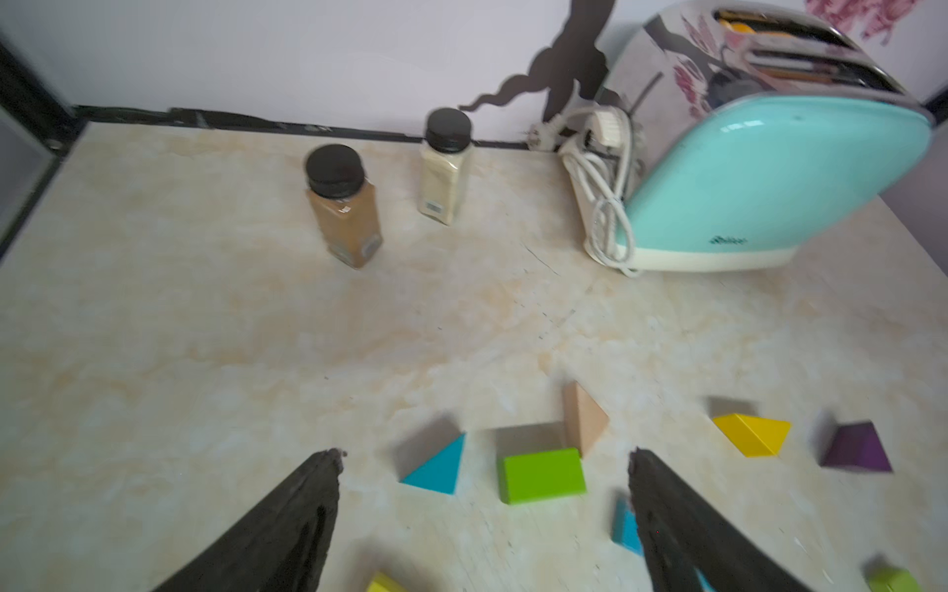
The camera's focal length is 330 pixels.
Estimate the distance between the camera and the green block at (544, 475). Measure in inches. Roughly is fine. Number only. -> 10
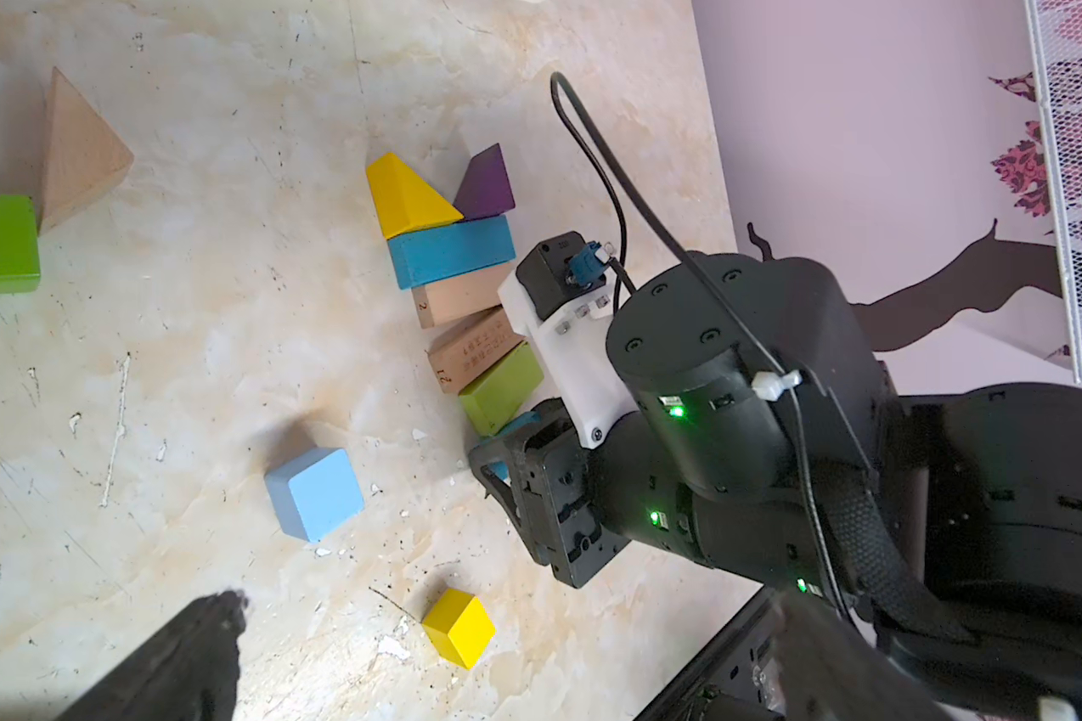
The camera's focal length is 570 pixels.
Estimate the distance between the camera and the light blue block at (317, 499). Measure in inches. Roughly is fine. Number only. -> 10
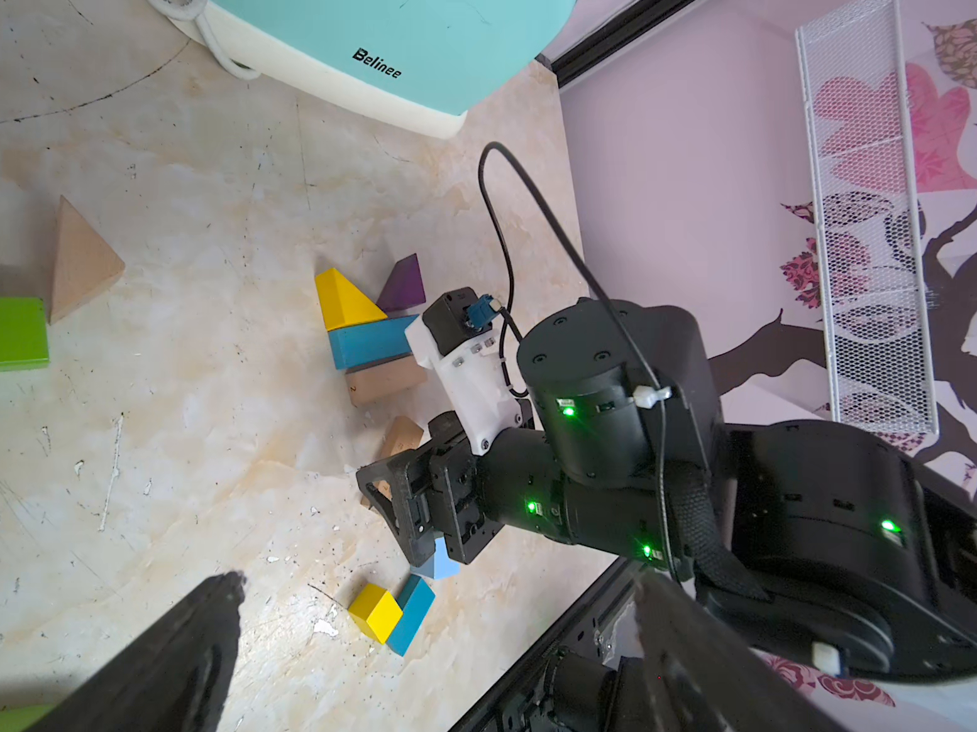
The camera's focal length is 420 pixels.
Estimate the distance between the camera and the yellow cube at (373, 608). Measure in inches. Roughly is fine. Number only. -> 12
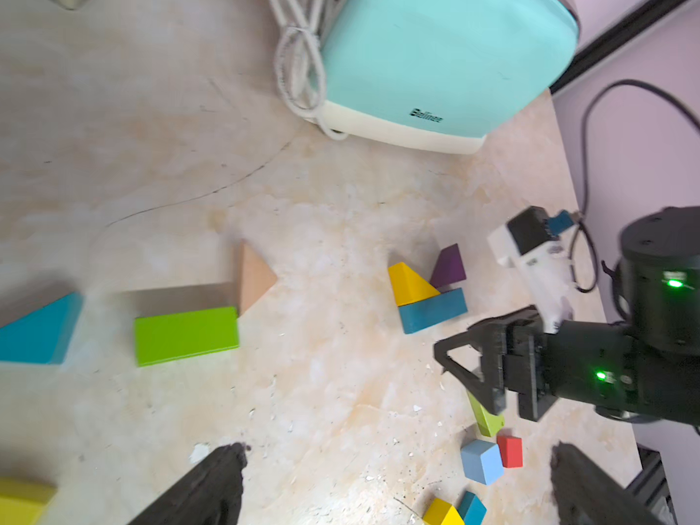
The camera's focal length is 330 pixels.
Estimate the distance between the camera and the yellow block at (411, 289). Measure in inches. Roughly is fine. Number only. -> 13
